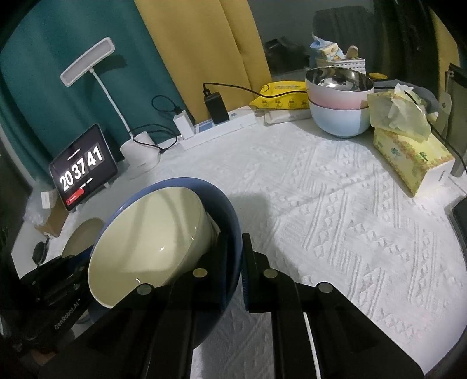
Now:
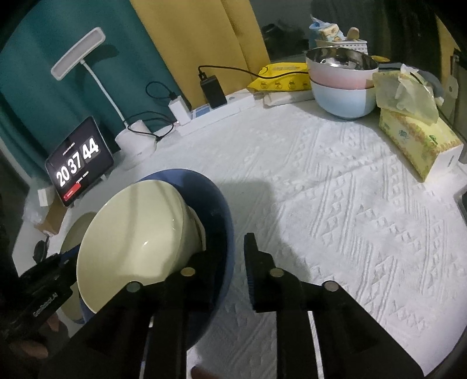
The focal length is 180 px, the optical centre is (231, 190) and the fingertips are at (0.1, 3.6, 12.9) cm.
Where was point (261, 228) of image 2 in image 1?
[257, 241]
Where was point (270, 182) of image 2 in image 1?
[267, 198]
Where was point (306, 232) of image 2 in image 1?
[299, 245]
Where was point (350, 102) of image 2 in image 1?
[345, 122]
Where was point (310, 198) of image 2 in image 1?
[304, 214]
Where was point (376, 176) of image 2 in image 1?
[367, 193]
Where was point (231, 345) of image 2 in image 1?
[226, 349]
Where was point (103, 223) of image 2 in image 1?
[119, 226]
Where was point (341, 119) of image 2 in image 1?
[337, 138]
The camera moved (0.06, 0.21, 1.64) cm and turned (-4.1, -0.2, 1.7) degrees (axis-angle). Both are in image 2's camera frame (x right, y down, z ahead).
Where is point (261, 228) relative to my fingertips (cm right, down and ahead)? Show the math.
In image 1: (257, 241)
Lens distortion: small
With the camera's turn undone = (257, 241) rotated by (4.1, 0.2, -1.7) degrees = (258, 227)
Parallax in x = 258 - 261 = -3 px, too small to triangulate
Depth by eye ≈ 18.0 cm
Right of the camera = (x - centre x) · depth / focal length = (261 - 231) · 18.0 / 180 = 3.0 cm
Down from the camera = (y - centre y) · depth / focal length = (228 - 190) · 18.0 / 180 = 3.8 cm
Offset = (right, down, depth) - fingertips = (3.0, 3.8, 18.0) - (0.1, 3.6, 12.9) = (2.9, 0.2, 5.1) cm
Between the fingers? no
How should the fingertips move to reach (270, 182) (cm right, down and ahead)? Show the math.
In image 1: (267, 198)
Lens distortion: small
With the camera's turn undone = (267, 198) rotated by (4.1, 0.2, -1.7) degrees = (268, 184)
Parallax in x = 268 - 270 = -2 px, too small to triangulate
Depth by eye ≈ 21.3 cm
Right of the camera = (x - centre x) · depth / focal length = (270 - 231) · 21.3 / 180 = 4.6 cm
Down from the camera = (y - centre y) · depth / focal length = (182 - 190) · 21.3 / 180 = -0.9 cm
Offset = (right, down, depth) - fingertips = (4.6, -0.9, 21.3) - (0.1, 3.6, 12.9) = (4.5, -4.5, 8.4) cm
Between the fingers? no
